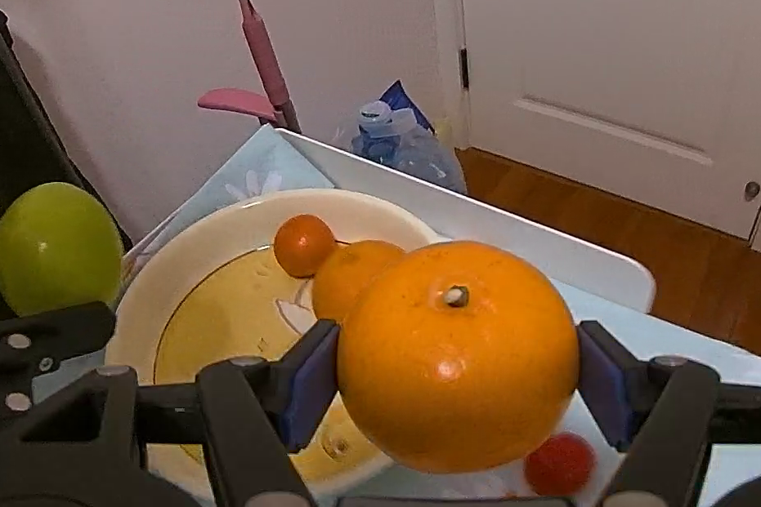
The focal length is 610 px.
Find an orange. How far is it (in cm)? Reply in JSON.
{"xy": [457, 354], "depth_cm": 11.7}
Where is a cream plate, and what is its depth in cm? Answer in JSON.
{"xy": [217, 295], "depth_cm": 35.5}
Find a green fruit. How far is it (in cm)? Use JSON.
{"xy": [58, 251], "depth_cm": 17.5}
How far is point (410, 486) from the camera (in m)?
0.268
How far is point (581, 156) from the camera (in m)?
1.476
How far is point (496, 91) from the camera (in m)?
1.491
